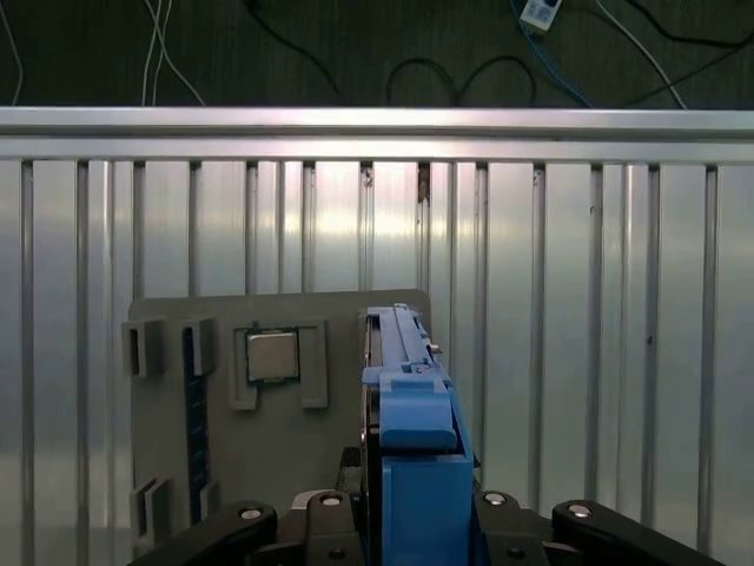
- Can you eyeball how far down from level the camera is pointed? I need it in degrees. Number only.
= 90
